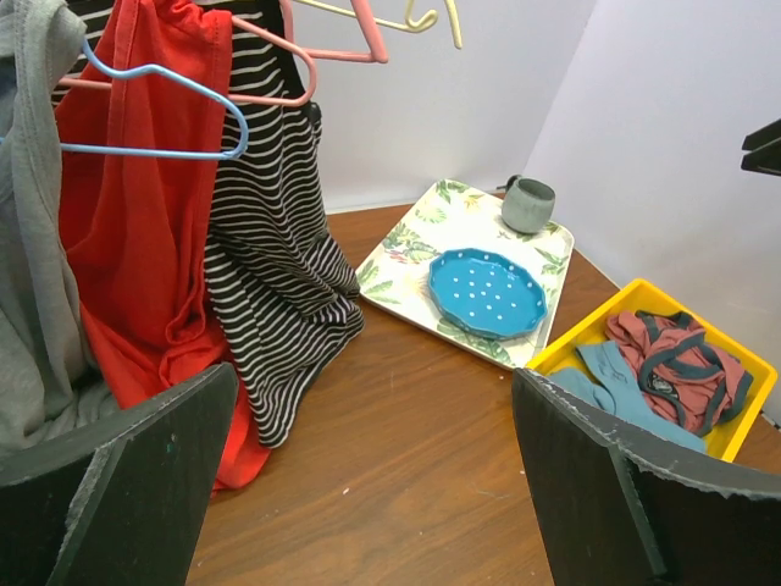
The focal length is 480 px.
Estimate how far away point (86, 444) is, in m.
0.083
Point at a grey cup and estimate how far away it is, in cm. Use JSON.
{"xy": [527, 208], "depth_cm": 89.9}
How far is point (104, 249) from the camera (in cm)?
33.9
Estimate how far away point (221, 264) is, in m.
0.413
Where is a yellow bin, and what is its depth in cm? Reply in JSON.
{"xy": [638, 296], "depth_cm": 81.2}
